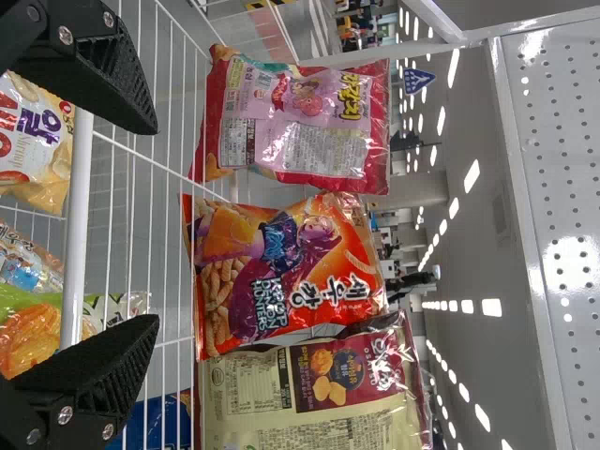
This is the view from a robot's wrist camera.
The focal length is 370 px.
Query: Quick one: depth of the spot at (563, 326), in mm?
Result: 379
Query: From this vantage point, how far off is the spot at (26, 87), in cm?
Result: 44.0
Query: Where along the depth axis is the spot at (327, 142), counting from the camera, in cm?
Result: 43.4
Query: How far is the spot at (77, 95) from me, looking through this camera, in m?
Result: 0.127
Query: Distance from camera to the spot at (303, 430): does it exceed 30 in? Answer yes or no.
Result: No
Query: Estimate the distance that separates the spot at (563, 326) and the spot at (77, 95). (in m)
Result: 0.456
